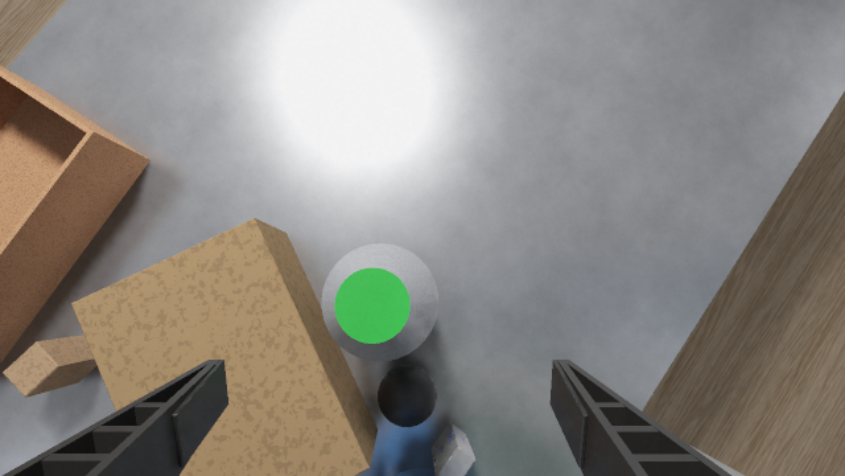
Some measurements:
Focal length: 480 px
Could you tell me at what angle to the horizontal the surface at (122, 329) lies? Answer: 0°
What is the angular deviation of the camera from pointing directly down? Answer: 6°
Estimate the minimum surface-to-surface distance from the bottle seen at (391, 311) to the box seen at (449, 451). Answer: 7.5 centimeters
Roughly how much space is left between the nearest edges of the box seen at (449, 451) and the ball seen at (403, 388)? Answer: 1.9 centimeters
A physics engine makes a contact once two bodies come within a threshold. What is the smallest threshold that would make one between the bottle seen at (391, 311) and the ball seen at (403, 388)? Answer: 2.0 centimeters
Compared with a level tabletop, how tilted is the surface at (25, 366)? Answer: 0°
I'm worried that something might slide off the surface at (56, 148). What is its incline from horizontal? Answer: 0°
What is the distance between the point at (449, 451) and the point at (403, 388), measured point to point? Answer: 5.1 centimeters
